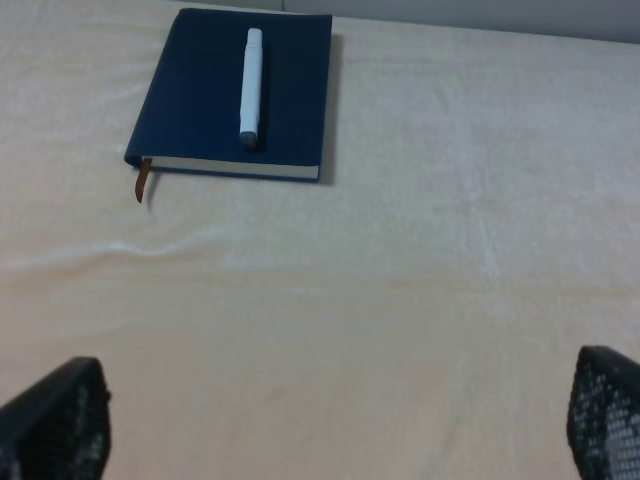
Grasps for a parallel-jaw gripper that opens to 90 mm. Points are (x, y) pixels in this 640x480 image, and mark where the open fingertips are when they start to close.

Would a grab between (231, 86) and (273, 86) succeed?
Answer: Yes

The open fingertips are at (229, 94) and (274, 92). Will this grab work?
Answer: Yes

